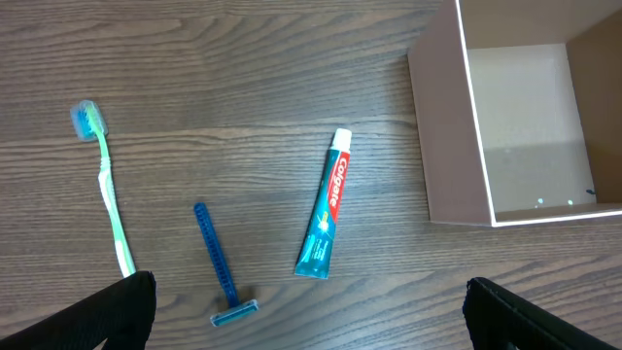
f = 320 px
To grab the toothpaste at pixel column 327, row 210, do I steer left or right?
Easy: right.
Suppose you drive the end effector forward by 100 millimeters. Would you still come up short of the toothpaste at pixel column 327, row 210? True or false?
true
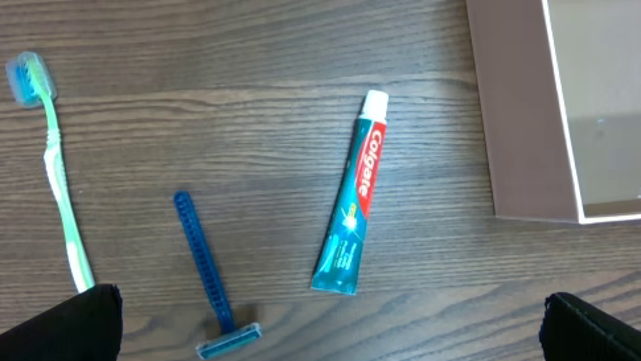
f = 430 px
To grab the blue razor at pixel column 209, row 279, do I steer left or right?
Easy: left.
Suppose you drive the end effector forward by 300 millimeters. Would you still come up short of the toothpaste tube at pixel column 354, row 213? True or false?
false
